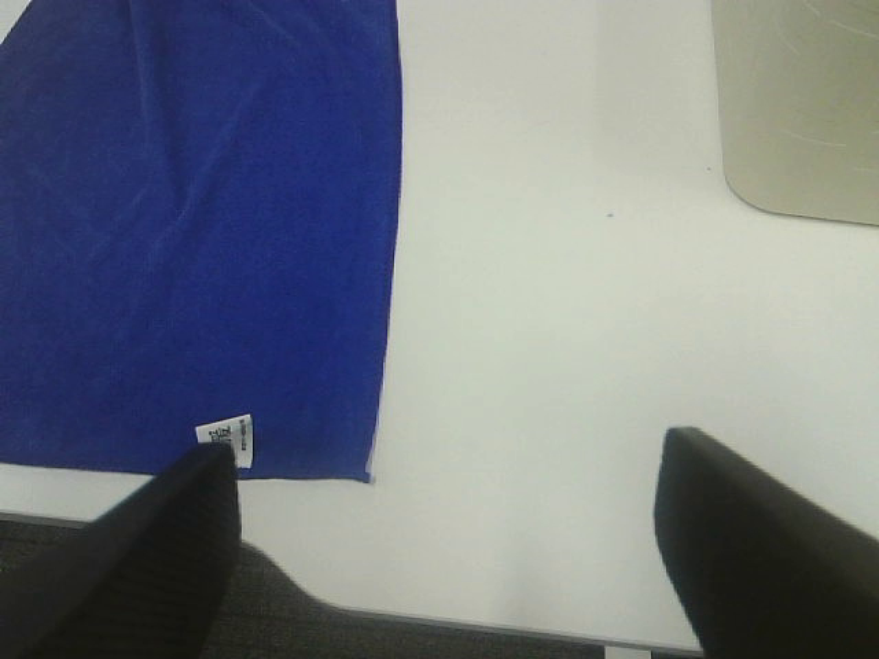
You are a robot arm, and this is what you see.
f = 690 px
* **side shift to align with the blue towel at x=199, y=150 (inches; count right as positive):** -6.0
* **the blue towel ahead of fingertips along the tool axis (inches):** 14.5
